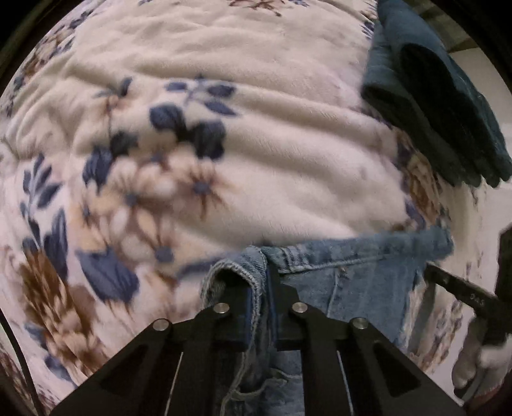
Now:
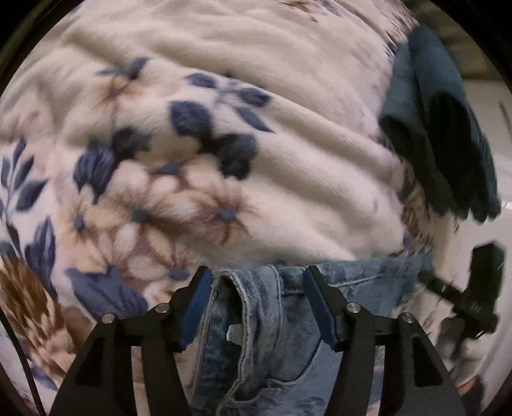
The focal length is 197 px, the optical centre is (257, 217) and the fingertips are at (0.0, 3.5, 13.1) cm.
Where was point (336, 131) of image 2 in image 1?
[303, 105]
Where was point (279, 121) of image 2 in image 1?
[245, 105]
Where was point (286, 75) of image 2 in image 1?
[250, 66]
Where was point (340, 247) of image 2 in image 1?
[332, 219]
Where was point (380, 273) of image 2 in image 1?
[384, 254]
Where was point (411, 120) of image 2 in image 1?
[388, 85]
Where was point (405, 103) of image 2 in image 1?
[381, 70]
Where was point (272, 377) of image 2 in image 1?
[275, 366]
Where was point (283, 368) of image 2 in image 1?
[282, 357]
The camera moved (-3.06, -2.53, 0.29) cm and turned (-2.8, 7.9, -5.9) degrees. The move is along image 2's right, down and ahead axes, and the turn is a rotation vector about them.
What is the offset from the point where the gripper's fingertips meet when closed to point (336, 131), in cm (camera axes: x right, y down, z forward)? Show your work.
In image 1: (303, 105)
Lens distortion: significant, but it mostly cancels in the depth
With the camera's turn undone = (303, 105) rotated by (2.8, -7.9, 5.9) degrees = (288, 99)
Shift in x = 288 − 336 = -48 px
Pixels from centre = 288 − 257 = 31 px
Depth = (focal length × move right − pixels from centre × move ahead) ÷ shift = (197 × (-3.06) − 31 × 0.29) ÷ (-48) = (-602.82 − 8.99) ÷ (-48) = -611.81 ÷ (-48) = 12.7 cm
Right of the camera ≈ 5.9 cm
Down from the camera ≈ -6.3 cm
From the fingertips = (right, down, depth) − fingertips = (5.9, -6.3, 12.7) − (0.0, 3.5, 13.1) = (5.9, -9.8, -0.4) cm
Is that point where the fingertips would close? no
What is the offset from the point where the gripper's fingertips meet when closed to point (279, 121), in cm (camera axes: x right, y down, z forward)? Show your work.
In image 1: (245, 105)
Lens distortion: significant, but it mostly cancels in the depth
With the camera's turn undone = (245, 105) rotated by (2.8, -7.9, 5.9) degrees = (229, 88)
Shift in x = 229 − 279 = -50 px
Pixels from centre = 229 − 257 = -28 px
Depth = (focal length × move right − pixels from centre × move ahead) ÷ shift = (197 × (-3.06) − (-28) × 0.29) ÷ (-50) = (-602.82 − (-8.12)) ÷ (-50) = -594.7 ÷ (-50) = 11.9 cm
Right of the camera ≈ 1.5 cm
Down from the camera ≈ -6.4 cm
From the fingertips = (right, down, depth) − fingertips = (1.5, -6.4, 11.9) − (0.0, 3.5, 13.1) = (1.5, -9.9, -1.2) cm
Is that point where the fingertips would close? no
